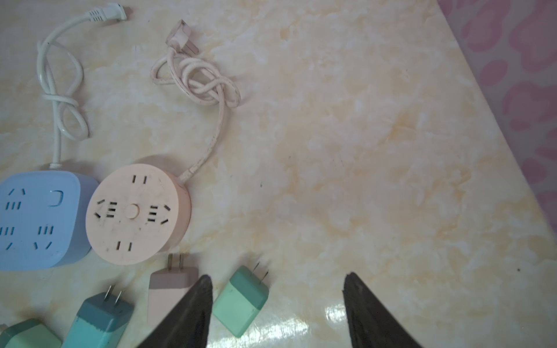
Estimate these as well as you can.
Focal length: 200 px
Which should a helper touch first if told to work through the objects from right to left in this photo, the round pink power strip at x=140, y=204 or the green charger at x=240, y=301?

The green charger.

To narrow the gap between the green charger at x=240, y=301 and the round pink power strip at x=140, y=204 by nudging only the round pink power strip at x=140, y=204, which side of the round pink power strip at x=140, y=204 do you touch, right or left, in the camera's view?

Left.

